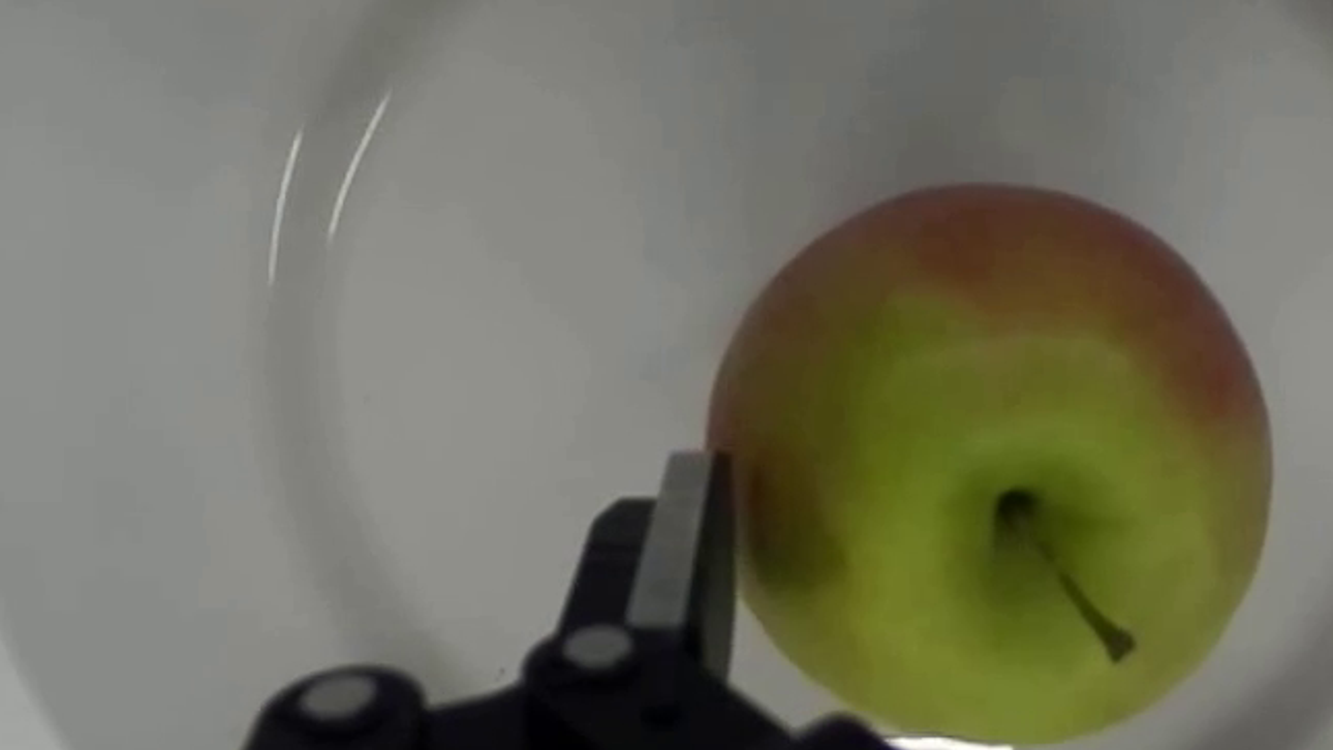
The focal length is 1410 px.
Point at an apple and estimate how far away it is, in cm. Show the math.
Pixel: (1021, 455)
Edges: (940, 188), (1051, 741)
Span in the image = √((1051 - 940)² + (741 - 188)²) = 564 px
Real span ≈ 6.2 cm
Distance = focal length · real span / span in the image = 1410 · 6.2 / 564 = 15.5 cm
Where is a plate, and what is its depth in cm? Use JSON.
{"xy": [114, 209], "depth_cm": 19.1}
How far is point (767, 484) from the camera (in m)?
0.15
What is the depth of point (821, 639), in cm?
15.4
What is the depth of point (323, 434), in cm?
21.0
